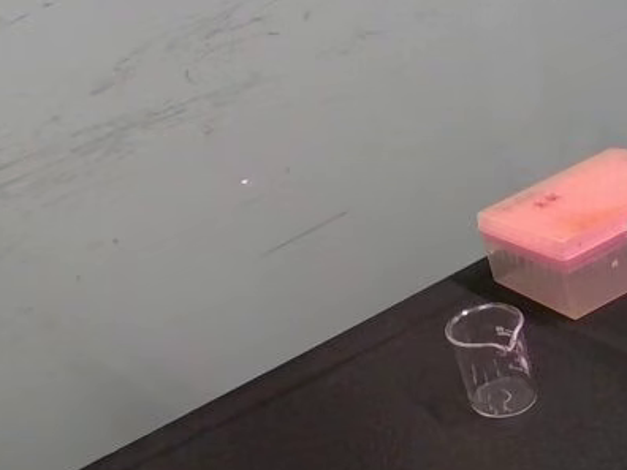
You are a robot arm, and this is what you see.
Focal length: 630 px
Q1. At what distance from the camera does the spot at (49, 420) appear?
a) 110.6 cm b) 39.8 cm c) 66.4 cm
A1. c

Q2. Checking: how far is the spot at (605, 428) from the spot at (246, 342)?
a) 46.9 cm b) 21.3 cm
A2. a

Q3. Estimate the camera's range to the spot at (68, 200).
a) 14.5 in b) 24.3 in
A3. b

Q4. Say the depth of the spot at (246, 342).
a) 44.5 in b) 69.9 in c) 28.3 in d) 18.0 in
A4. c

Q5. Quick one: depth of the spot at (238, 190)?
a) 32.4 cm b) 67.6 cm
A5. b

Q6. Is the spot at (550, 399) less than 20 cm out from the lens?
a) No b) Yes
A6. a

